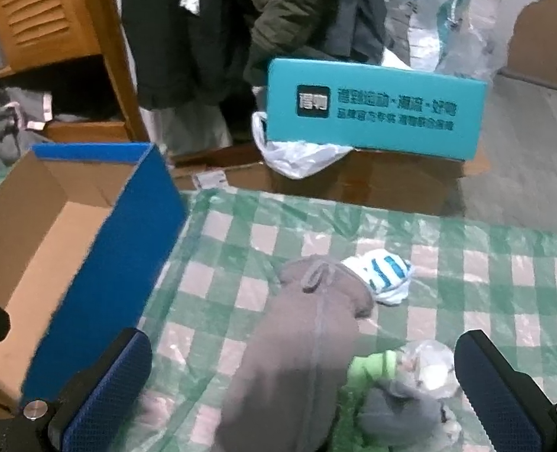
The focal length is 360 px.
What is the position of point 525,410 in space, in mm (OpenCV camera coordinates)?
(53, 41, 58)

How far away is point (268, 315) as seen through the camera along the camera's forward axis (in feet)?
0.995

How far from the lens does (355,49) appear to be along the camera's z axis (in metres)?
0.528

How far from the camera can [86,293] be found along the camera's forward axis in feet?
0.862

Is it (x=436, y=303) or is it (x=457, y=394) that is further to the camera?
(x=436, y=303)

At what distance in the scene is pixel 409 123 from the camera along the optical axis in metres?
0.524

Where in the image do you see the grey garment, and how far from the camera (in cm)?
[289,381], 24.9 cm

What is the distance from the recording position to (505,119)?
3.660ft

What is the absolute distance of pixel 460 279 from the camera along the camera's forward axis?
34.7 cm

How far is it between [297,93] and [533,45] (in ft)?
4.548

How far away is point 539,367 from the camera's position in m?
0.276

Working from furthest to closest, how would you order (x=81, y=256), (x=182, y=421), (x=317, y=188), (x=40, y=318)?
(x=317, y=188)
(x=81, y=256)
(x=40, y=318)
(x=182, y=421)

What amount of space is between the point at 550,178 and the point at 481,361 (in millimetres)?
1169

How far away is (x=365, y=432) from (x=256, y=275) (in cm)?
19.6

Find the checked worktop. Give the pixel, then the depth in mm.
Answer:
[526,274], 334 mm

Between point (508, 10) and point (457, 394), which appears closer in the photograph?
point (457, 394)

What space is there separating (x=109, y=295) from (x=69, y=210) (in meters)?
0.247

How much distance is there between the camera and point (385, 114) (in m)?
0.525

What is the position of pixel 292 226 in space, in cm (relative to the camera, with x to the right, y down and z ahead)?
(1.5, 0.0, 40.3)
